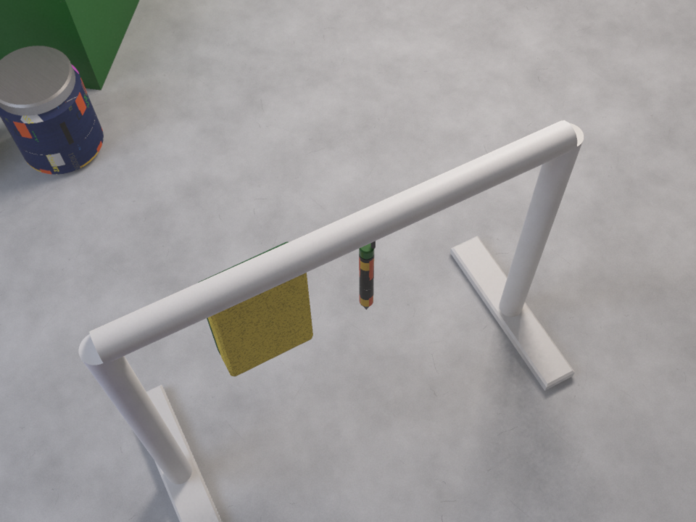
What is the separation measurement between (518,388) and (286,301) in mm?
285

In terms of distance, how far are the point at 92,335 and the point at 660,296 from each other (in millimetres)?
534

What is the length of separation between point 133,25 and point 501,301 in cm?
54.0

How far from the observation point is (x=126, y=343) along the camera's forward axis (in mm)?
474

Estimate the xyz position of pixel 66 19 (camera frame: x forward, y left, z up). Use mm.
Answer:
(833, 280, 240)

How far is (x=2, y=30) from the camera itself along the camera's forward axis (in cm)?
86.4

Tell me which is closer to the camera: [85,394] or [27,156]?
[85,394]

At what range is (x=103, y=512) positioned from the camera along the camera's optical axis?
689 mm

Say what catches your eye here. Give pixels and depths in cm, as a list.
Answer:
- pen [366, 275]: 56.7 cm

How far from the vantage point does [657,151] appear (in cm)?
86.6

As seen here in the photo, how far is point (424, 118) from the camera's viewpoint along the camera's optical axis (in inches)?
35.17

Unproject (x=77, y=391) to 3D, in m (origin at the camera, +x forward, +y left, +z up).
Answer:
(0.743, 0.240, -0.116)

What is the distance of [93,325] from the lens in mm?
776

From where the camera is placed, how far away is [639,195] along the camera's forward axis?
0.839 metres

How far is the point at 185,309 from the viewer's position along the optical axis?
1.579ft

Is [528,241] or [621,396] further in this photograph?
[621,396]

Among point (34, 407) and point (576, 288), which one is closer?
point (34, 407)

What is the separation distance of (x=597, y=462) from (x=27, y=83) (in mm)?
617
